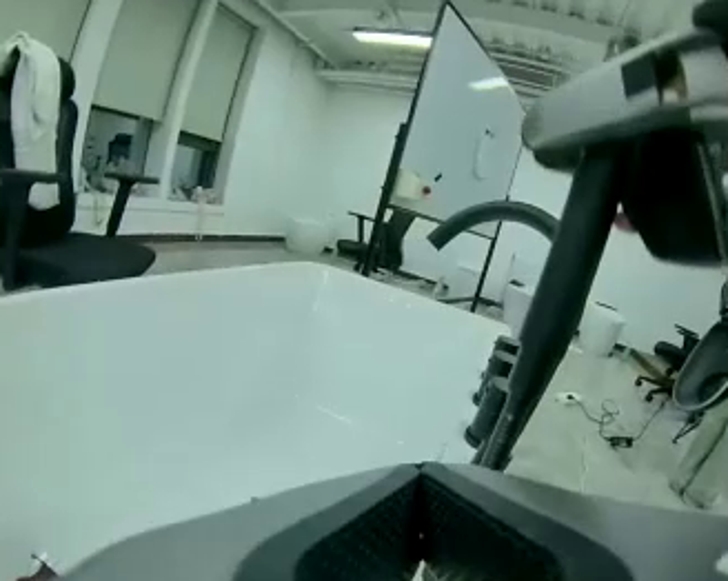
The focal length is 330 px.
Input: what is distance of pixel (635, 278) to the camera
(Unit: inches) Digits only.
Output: 130.6
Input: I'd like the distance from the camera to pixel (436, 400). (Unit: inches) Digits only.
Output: 38.8
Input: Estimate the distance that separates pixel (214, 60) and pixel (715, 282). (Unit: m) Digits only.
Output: 6.390
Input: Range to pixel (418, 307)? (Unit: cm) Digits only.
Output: 106.4
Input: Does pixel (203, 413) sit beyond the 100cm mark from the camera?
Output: no
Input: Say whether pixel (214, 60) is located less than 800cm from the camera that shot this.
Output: yes
